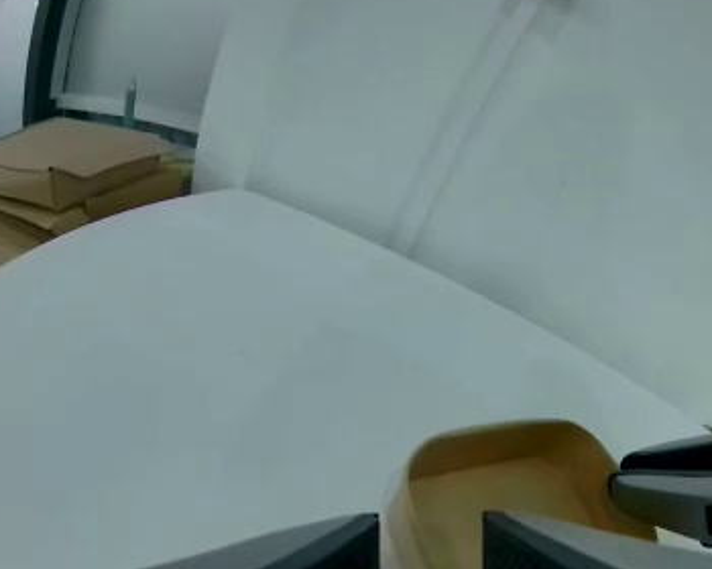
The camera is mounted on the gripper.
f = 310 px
If you measured straight from point (479, 112) to point (149, 474) with a ruler, what would you get?
Answer: 0.51 m
What's the length of the vector from point (175, 210) to point (367, 441)?
Answer: 0.35 m
How much distance lies between point (464, 362) and point (267, 293), point to point?
Answer: 0.20 m
Point (367, 441) — depth?
Answer: 0.18 m
Could you estimate how far point (267, 293) is from the camera?
Answer: 0.28 m
Along the viewing direction, how far away is point (149, 474)?
Answer: 0.12 m
I need to know which of point (175, 210) and point (393, 230) is farther from the camera.
Answer: point (393, 230)
